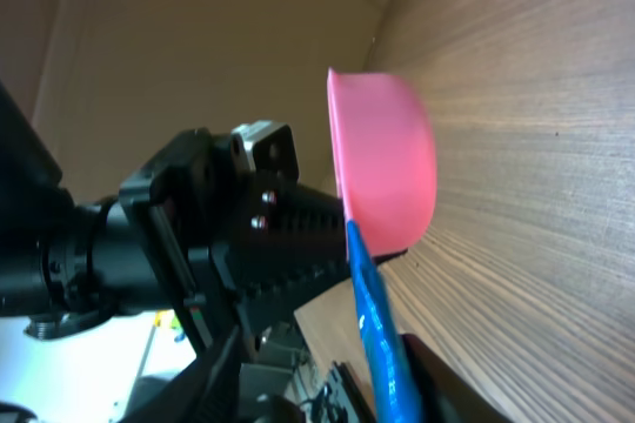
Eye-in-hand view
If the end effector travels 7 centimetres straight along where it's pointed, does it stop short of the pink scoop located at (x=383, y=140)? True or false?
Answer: false
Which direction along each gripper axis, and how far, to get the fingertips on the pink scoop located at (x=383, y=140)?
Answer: 0.8 inches to the right, 1.6 inches up, 1.9 inches forward
